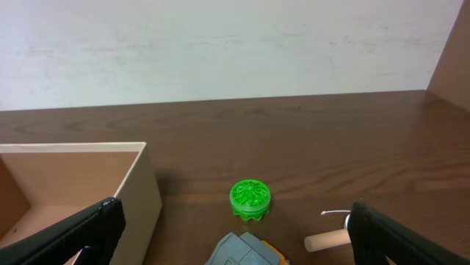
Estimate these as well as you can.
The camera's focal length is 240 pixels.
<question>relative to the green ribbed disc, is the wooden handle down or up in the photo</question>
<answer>Down.</answer>
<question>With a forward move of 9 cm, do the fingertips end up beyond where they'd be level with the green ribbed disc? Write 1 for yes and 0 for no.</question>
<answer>0</answer>
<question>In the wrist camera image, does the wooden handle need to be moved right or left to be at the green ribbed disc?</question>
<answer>Left.</answer>
